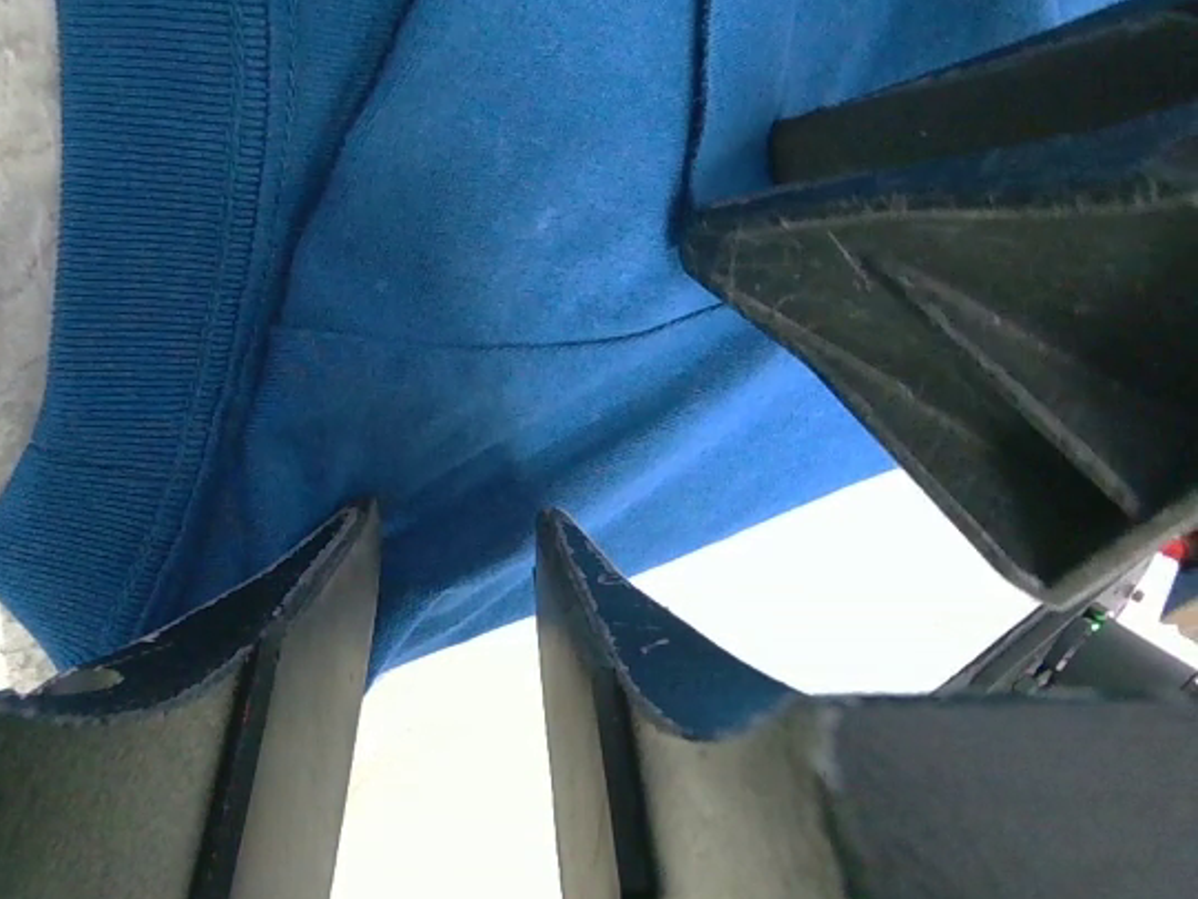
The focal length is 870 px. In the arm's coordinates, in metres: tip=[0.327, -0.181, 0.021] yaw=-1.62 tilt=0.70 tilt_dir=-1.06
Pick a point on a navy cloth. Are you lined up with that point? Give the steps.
Navy cloth: pixel (393, 138)
Spot straight below the gripper: (431, 505)
Offset right in the picture ≈ -0.004 m
Offset up in the picture ≈ 0.065 m
Picture right, in the arm's axes = (cos(yaw), sin(yaw)) = (cos(-1.62), sin(-1.62)) = (-0.049, -0.999)
Picture up, in the arm's axes = (-sin(yaw), cos(yaw)) = (0.999, -0.049)
Move = offset right * picture right + offset up * picture up = -0.004 * (-0.049, -0.999) + 0.065 * (0.999, -0.049) = (0.065, 0.001) m
Target = tip + move = (0.327, -0.181) + (0.065, 0.001) = (0.392, -0.180) m
Distance to move = sqrt(0.065^2 + 0.001^2) = 0.065 m
Lined up (within 0.02 m)? 0.065 >= 0.02, so no
